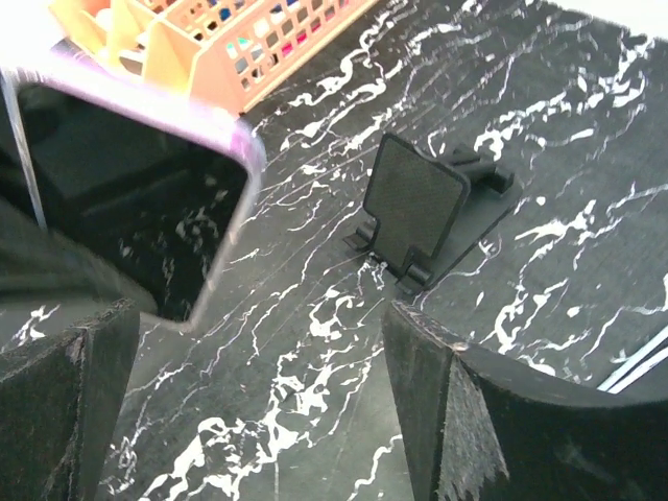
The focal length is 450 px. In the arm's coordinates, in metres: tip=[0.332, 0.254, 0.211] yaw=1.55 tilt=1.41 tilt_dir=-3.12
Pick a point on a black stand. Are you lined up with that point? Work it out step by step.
Black stand: at (439, 198)
Going straight down, the gripper lands at: (344, 417)
Gap right in the picture ≈ 0.081 m
Gap up in the picture ≈ 0.110 m
Picture right, in the arm's axes = (cos(yaw), sin(yaw)) = (cos(1.55), sin(1.55)) = (0.021, 1.000)
Picture up, in the arm's axes = (-sin(yaw), cos(yaw)) = (-1.000, 0.021)
Move = gap right × picture right + gap up × picture up = 0.081 × (0.021, 1.000) + 0.110 × (-1.000, 0.021) = (-0.108, 0.083) m
Goal = tip + move = (0.332, 0.254) + (-0.108, 0.083) = (0.224, 0.337) m
Length of the move = √((-0.108)² + 0.083²) = 0.136 m
Lined up (within 0.02 m)? 0.136 ≥ 0.02, so no
